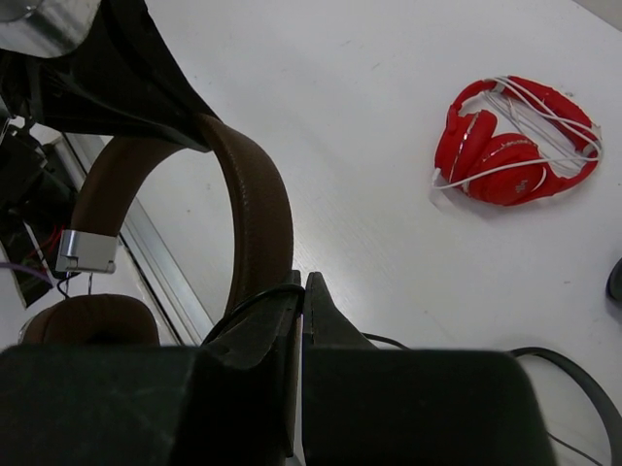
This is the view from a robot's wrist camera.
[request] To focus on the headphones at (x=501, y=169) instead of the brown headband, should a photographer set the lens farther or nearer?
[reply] farther
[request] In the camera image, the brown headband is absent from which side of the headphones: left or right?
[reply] right
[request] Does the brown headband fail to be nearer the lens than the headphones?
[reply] no
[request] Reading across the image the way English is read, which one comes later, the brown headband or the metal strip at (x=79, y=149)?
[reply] the brown headband
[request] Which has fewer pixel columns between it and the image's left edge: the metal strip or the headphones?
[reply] the metal strip
